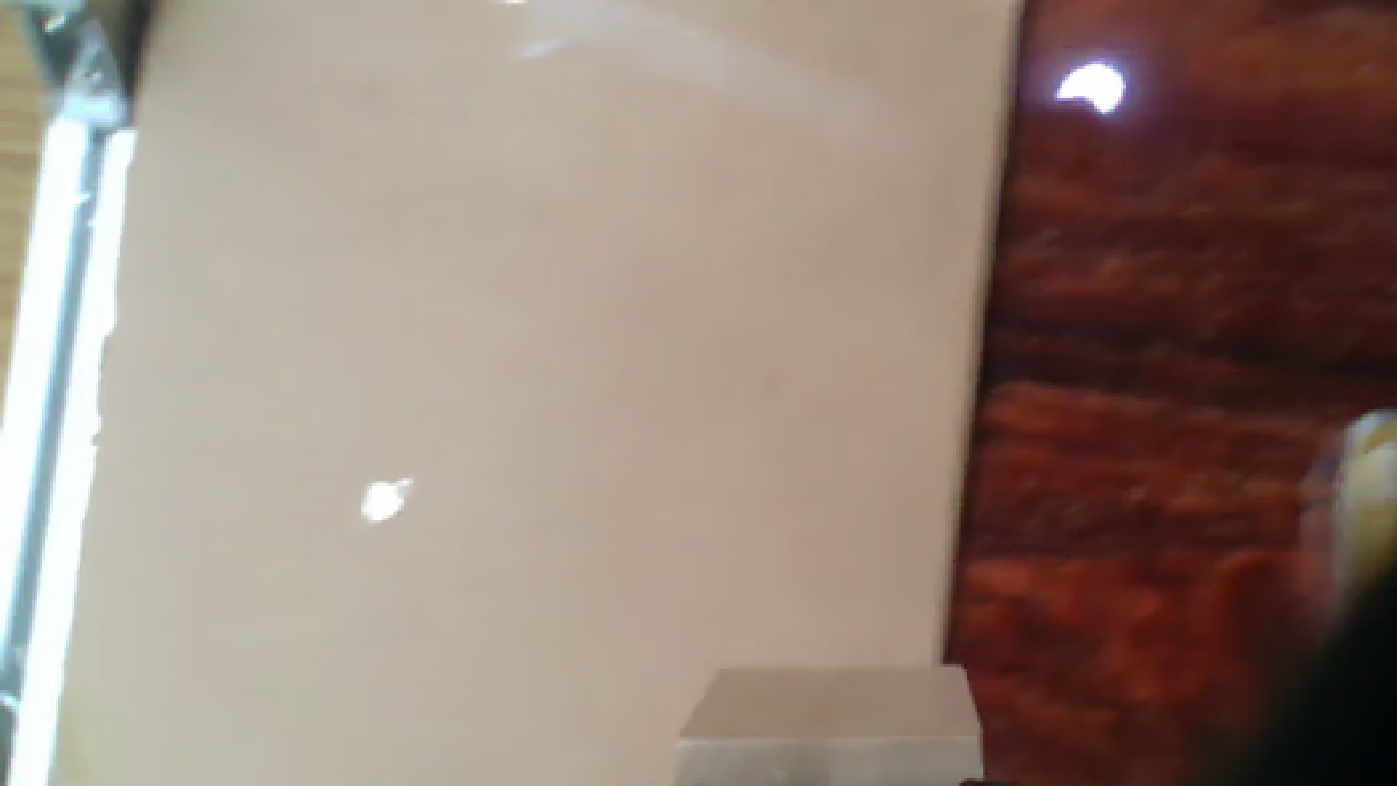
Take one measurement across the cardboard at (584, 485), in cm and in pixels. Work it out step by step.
Physical span ≈ 28.9 cm
Endpoints: (101, 426), (952, 530)
Span in the image = √((952 - 101)² + (530 - 426)²) = 857 px
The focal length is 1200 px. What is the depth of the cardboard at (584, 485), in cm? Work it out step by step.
Depth = focal length · physical span / span in the image = 1200 · 28.9 / 857 = 40.5 cm
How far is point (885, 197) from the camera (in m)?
0.396
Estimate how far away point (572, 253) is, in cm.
40.0
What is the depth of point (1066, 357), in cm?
39.6
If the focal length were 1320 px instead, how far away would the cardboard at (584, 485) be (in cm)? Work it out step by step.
Depth = focal length · physical span / span in the image = 1320 · 28.9 / 857 = 44.5 cm
